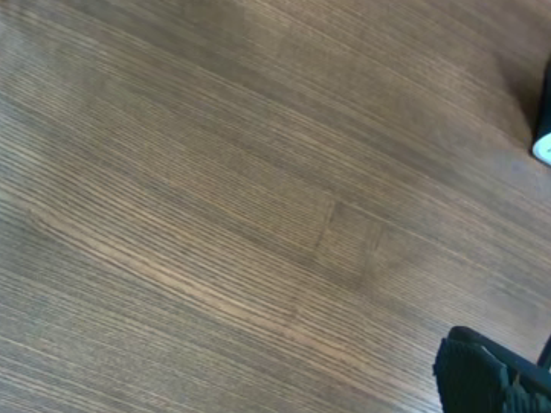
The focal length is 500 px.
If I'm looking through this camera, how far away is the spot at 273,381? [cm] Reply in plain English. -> Depth: 29.4cm.
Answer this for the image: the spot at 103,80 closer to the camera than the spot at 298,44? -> Yes.
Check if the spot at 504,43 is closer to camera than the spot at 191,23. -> No.
